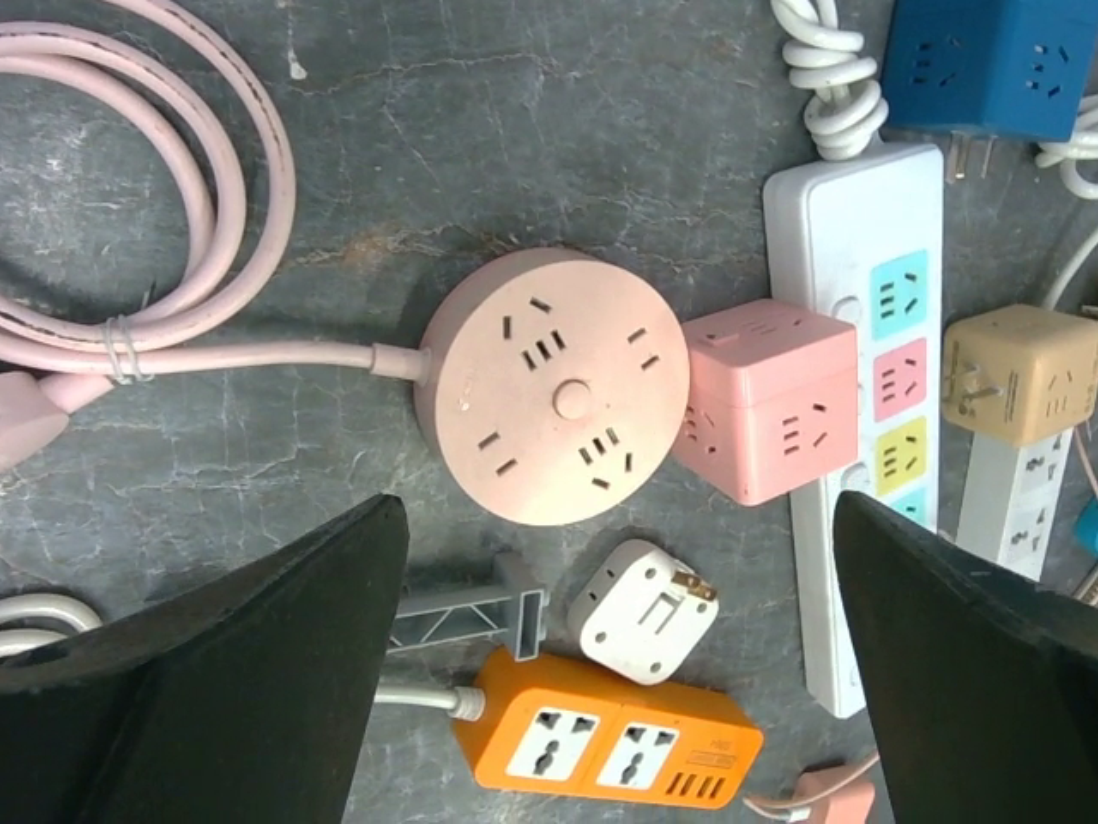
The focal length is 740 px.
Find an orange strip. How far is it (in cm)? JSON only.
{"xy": [608, 749], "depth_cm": 33.3}
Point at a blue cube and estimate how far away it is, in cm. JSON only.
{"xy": [992, 60], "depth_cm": 27.6}
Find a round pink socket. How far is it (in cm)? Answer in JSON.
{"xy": [549, 381], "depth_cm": 26.2}
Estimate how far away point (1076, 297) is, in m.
0.446
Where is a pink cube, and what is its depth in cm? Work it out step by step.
Location: (766, 397)
Edges: (688, 403), (856, 403)
Apparent size = 856 - 688 = 168 px
Actual size ~ 6.7 cm
Depth = focal length * actual size / apparent size = 740 * 6.7 / 168 = 29.5 cm
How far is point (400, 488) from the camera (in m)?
0.279
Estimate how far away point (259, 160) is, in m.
0.224
